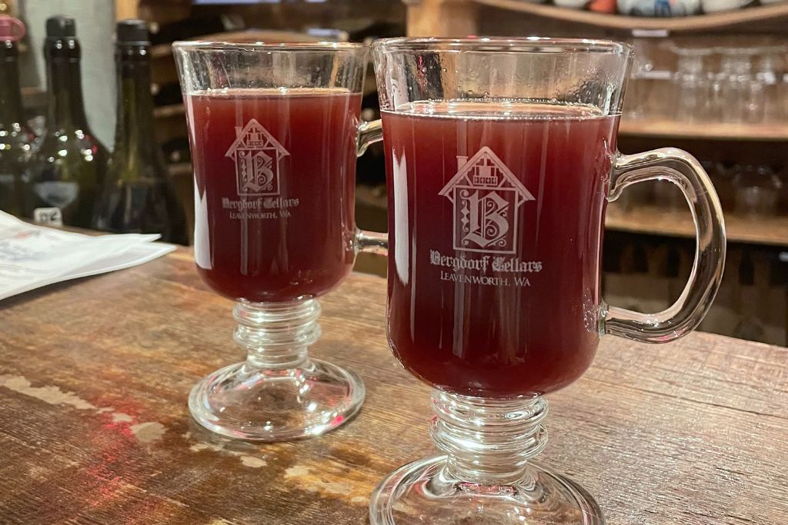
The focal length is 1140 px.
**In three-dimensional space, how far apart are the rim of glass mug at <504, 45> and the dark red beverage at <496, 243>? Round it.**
6 cm

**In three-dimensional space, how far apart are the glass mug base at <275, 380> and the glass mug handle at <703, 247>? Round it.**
18 cm

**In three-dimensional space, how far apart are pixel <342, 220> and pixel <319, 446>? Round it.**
8 cm

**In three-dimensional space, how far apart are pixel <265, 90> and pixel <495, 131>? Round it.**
11 cm

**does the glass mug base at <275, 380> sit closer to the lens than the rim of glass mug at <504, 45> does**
no

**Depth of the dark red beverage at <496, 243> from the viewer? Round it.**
32 cm

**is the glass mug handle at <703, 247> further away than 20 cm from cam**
yes

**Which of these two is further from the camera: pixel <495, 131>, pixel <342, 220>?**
pixel <342, 220>

